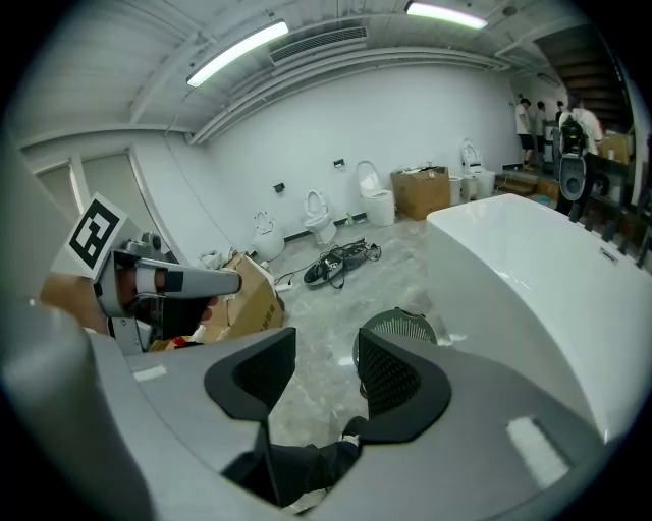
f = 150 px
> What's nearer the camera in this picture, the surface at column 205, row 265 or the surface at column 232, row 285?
the surface at column 232, row 285
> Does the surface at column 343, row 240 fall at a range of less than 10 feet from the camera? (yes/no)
yes
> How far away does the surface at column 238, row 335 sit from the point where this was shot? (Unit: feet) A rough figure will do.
2 feet
